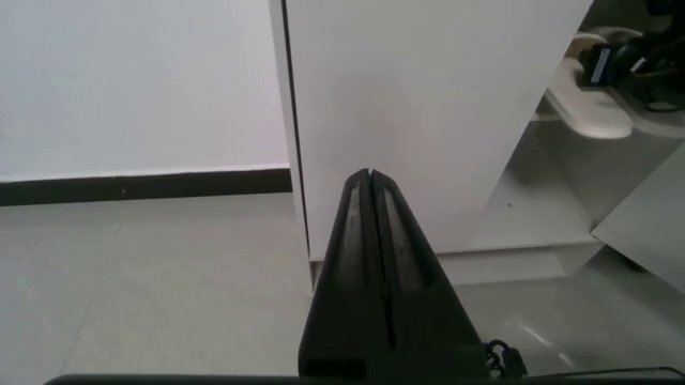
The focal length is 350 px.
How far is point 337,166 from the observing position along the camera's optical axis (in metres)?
0.42

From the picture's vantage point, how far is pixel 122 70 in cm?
60.8

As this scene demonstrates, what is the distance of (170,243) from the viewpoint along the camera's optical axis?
2.501 ft

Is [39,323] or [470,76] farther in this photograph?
[39,323]

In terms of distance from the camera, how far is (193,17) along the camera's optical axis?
1.818 ft

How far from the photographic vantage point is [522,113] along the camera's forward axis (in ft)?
1.25

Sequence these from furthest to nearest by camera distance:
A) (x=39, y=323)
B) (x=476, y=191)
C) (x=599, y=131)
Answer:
1. (x=39, y=323)
2. (x=476, y=191)
3. (x=599, y=131)

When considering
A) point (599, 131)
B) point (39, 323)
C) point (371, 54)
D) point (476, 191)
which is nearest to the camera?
point (371, 54)

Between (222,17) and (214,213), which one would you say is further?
(214,213)

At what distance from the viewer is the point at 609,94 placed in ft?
1.40

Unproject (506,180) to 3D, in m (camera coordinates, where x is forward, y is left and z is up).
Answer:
(0.690, -0.336, 0.034)

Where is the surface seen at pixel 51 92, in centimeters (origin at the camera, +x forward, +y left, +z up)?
(62.9, 52.2, 19.1)

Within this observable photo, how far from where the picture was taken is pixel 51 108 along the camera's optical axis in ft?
2.13

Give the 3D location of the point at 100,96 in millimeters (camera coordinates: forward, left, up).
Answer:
(641, 442, 186)

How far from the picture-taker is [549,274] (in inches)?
29.18

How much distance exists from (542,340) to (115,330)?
815mm

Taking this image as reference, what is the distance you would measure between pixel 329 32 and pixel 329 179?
0.18 meters

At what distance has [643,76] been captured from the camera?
38.0 cm

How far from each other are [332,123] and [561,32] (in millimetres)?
232

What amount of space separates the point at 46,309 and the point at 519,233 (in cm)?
90.8

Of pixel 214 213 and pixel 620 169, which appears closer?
pixel 620 169

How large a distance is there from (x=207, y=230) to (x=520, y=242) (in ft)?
2.10

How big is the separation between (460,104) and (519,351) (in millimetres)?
531
